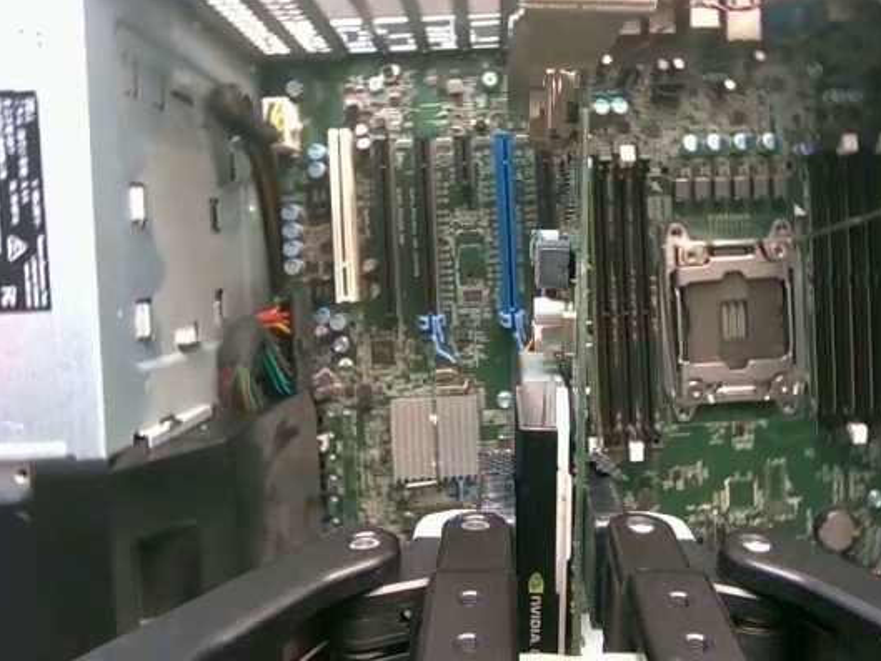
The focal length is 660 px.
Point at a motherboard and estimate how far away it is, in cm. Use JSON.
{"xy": [721, 193], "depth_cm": 33.6}
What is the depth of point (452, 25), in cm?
29.8
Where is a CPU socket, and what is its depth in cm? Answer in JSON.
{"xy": [733, 335], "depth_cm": 34.2}
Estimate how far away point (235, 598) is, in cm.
8.3
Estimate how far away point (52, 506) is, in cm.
18.7
